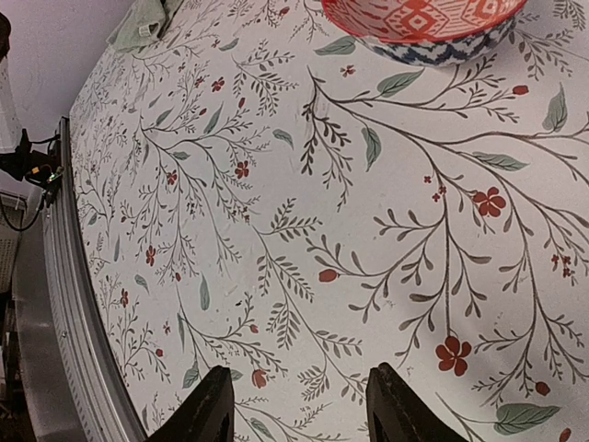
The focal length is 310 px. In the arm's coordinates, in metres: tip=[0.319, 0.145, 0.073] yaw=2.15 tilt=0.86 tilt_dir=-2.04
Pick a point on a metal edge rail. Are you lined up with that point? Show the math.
Metal edge rail: at (109, 418)
Where the gripper would land if lowered straight down: (366, 350)
Offset right in the picture ≈ -0.294 m
Offset up in the picture ≈ -0.115 m
Picture right, in the arm's axes = (cos(yaw), sin(yaw)) = (cos(2.15), sin(2.15)) = (-0.547, 0.837)
Picture up, in the arm's axes = (-sin(yaw), cos(yaw)) = (-0.837, -0.547)
Move = offset right × picture right + offset up × picture up = -0.294 × (-0.547, 0.837) + (-0.115) × (-0.837, -0.547) = (0.257, -0.183) m
Goal = tip + move = (0.319, 0.145) + (0.257, -0.183) = (0.576, -0.038) m
Length of the move = √(0.257² + (-0.183)²) = 0.315 m
Lined up (within 0.02 m)? 0.315 ≥ 0.02, so no
